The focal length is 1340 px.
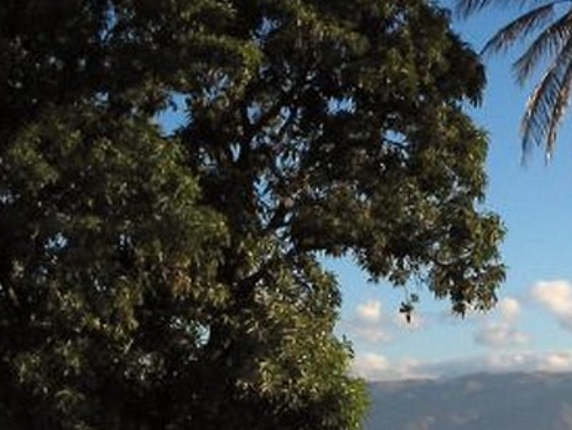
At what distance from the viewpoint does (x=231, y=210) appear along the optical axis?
20942 mm

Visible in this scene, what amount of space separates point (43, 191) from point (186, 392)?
3938 mm

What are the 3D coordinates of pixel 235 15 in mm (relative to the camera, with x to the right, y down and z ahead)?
(-747, -3002, 20469)

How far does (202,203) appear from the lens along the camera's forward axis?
66.7 feet

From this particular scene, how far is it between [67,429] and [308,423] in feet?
12.4

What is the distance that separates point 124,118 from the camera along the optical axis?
19766 millimetres

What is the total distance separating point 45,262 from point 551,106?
989cm

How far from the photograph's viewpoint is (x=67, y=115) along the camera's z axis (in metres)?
19.3

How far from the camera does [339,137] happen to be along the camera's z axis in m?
21.8

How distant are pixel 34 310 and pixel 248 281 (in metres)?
3.35

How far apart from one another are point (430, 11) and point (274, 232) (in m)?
4.49

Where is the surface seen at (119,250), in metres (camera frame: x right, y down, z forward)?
(-2.32, 0.50, 19.22)

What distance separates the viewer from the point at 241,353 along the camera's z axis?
65.4 ft

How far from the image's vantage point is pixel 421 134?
2147cm

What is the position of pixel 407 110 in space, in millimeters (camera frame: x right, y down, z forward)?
(1963, -1678, 21571)

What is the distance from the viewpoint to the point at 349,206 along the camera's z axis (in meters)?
21.1

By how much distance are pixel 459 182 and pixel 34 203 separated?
23.4ft

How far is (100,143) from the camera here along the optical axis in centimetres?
1859
